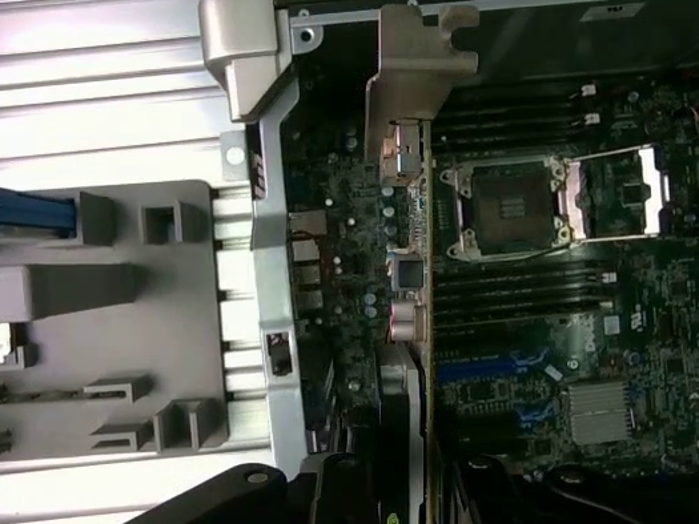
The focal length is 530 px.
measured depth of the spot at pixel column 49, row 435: 41.2 centimeters
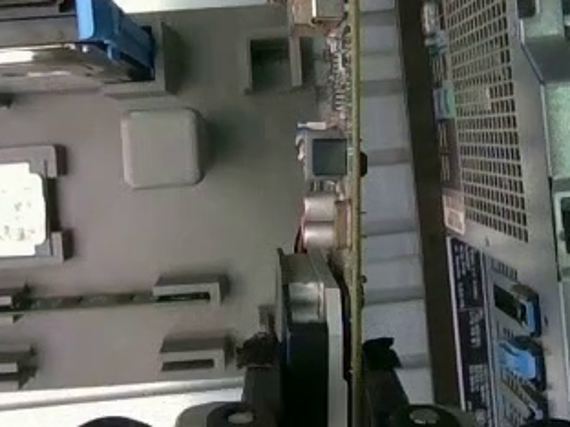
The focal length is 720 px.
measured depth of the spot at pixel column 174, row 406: 42.3 centimeters
